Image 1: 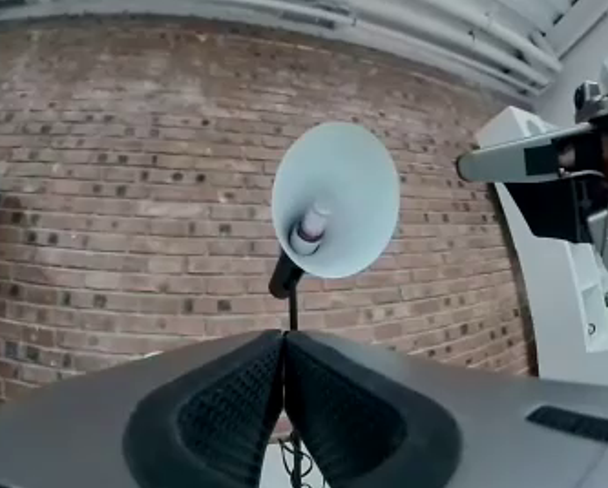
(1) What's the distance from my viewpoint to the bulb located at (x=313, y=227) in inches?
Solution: 12.6 inches
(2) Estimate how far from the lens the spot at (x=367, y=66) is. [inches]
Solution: 51.5 inches
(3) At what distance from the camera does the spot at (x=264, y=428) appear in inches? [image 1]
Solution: 3.8 inches
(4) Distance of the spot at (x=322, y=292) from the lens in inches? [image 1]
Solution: 35.2 inches
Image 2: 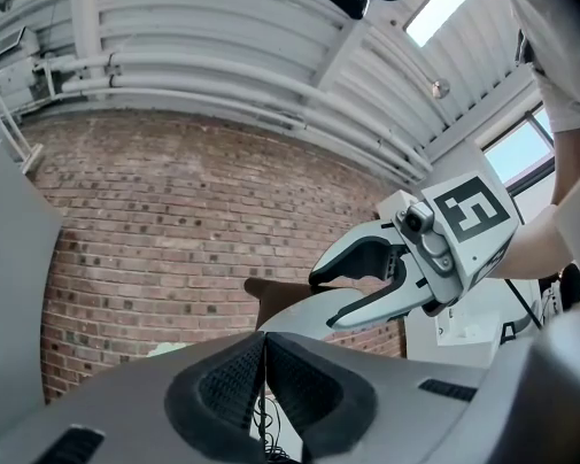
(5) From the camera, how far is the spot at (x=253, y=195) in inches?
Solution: 39.5 inches
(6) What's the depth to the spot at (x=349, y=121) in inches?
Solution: 56.5 inches
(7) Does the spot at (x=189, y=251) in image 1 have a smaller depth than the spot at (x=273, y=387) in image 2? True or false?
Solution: False
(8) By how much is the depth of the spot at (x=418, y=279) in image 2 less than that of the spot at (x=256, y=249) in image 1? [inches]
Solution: 28.4 inches
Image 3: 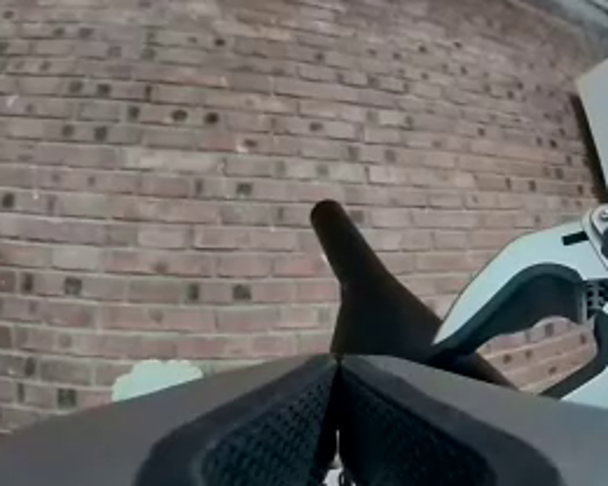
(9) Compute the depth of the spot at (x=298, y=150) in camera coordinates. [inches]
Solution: 33.6 inches
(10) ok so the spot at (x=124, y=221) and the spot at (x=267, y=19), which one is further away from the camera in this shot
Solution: The spot at (x=267, y=19)
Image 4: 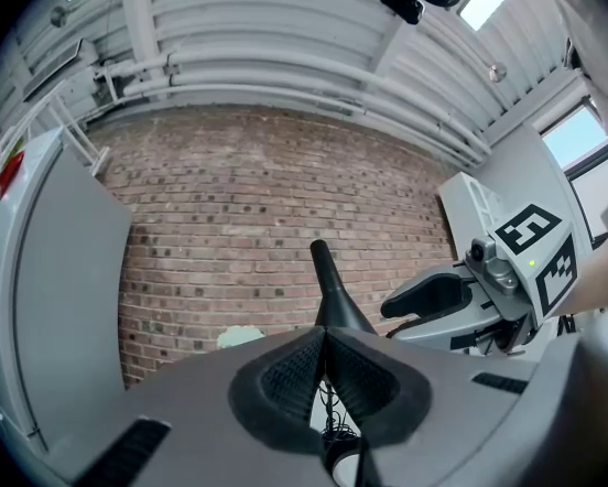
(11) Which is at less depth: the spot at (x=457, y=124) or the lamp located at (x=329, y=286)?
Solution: The lamp located at (x=329, y=286)
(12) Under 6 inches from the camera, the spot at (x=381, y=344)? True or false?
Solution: True
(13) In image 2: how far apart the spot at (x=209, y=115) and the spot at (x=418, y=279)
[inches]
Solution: 62.7 inches
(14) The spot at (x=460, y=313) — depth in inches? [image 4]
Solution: 3.8 inches
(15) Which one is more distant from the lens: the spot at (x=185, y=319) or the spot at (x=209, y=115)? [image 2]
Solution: The spot at (x=209, y=115)
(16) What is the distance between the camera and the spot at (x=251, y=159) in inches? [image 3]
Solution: 32.4 inches
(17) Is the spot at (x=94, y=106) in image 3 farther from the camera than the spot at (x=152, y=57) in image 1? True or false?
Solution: False
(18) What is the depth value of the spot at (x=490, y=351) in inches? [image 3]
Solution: 34.9 inches
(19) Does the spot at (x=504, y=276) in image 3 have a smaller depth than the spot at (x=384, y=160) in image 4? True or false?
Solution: True
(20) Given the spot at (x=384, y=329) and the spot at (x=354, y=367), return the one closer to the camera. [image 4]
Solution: The spot at (x=354, y=367)
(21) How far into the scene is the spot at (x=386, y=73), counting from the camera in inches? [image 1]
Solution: 52.7 inches
